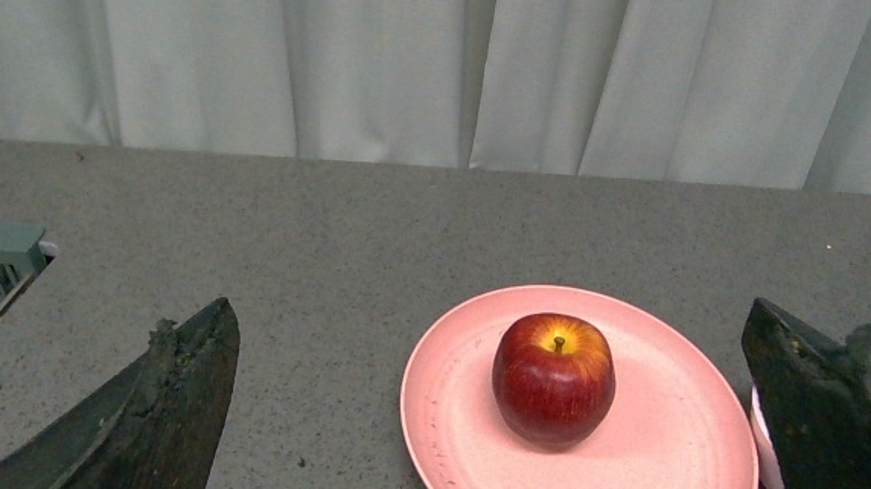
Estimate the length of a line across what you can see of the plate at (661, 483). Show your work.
Physical span ≈ 22.5 cm
Opposite edges: (402, 425), (746, 425)
Span in the image = 746 - 402 = 344 px
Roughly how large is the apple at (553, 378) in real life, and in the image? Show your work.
Physical span ≈ 8.4 cm
Opposite edges: (553, 313), (553, 448)
Span in the image = 448 - 313 = 135 px
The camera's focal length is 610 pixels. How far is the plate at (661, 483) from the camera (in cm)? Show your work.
Depth = focal length × physical span / span in the image = 610 × 22.5 / 344 = 39.9 cm
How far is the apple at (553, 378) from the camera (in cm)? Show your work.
Depth = focal length × physical span / span in the image = 610 × 8.4 / 135 = 38.0 cm
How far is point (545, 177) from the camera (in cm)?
69.9
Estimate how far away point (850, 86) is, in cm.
66.0
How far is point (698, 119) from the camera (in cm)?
67.3
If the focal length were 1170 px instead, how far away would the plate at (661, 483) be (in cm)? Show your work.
Depth = focal length × physical span / span in the image = 1170 × 22.5 / 344 = 76.5 cm
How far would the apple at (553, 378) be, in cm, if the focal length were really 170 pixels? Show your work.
Depth = focal length × physical span / span in the image = 170 × 8.4 / 135 = 10.6 cm
